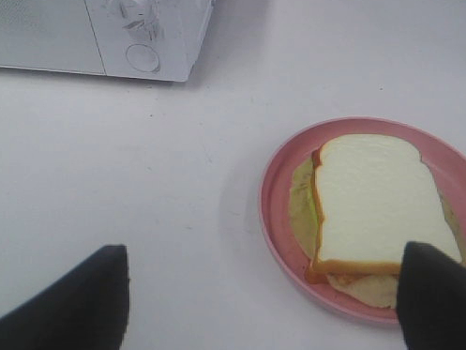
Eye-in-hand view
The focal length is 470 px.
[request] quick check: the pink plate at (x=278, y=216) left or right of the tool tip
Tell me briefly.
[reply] Easy: right.
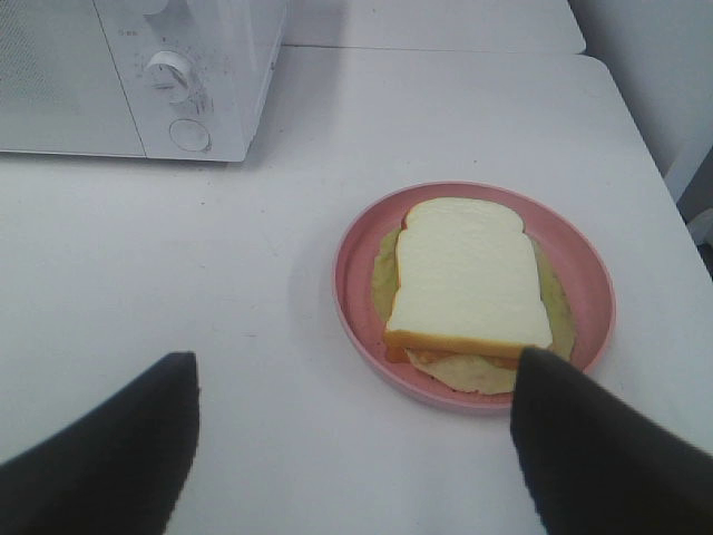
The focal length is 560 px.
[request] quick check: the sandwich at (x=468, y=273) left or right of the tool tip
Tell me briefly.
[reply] Easy: right.
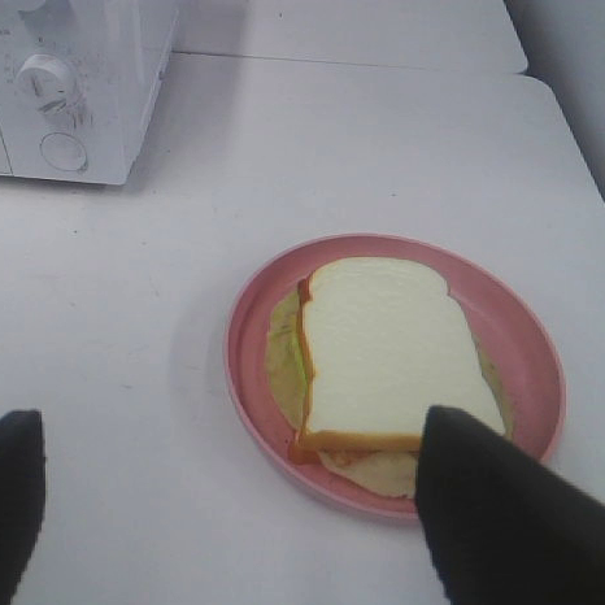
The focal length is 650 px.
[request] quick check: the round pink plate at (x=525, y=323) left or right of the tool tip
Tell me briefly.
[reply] Easy: right.
